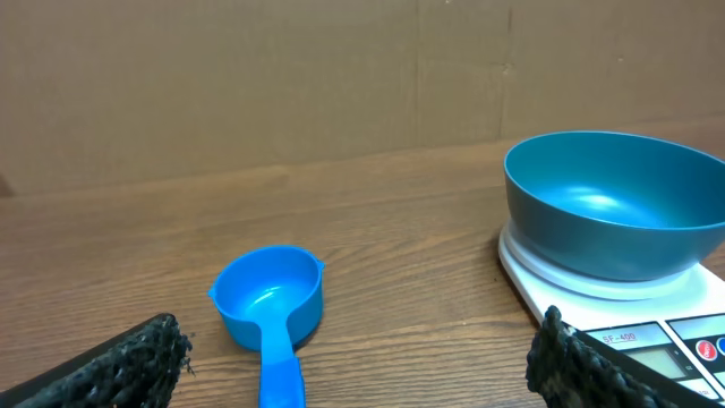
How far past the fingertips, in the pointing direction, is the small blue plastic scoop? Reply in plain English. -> Along the gripper's pointing direction, the small blue plastic scoop lies ahead of the fingertips by 19.1 centimetres.
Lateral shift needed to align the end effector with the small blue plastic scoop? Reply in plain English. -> The side offset from the fingertips to the small blue plastic scoop works out to 8.8 centimetres to the left.
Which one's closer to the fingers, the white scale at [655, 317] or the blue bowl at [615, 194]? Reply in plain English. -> Relative to the fingertips, the closer of the white scale and the blue bowl at [615, 194] is the white scale.
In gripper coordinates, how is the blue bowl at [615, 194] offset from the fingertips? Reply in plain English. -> Using the gripper's own axes, the move from the fingertips to the blue bowl at [615, 194] is 24.4 centimetres to the right, 7.4 centimetres down and 25.2 centimetres forward.
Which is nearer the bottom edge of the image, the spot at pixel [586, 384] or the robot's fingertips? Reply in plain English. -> The spot at pixel [586, 384] is nearer the bottom of the image than the robot's fingertips.
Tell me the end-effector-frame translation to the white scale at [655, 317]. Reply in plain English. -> The fingertips will meet the white scale at [655, 317] after a gripper-frame move of 21.2 centimetres to the right, 11.7 centimetres down and 13.1 centimetres forward.
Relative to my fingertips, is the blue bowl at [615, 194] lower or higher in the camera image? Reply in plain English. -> In the camera image, the blue bowl at [615, 194] appears higher than the fingertips.
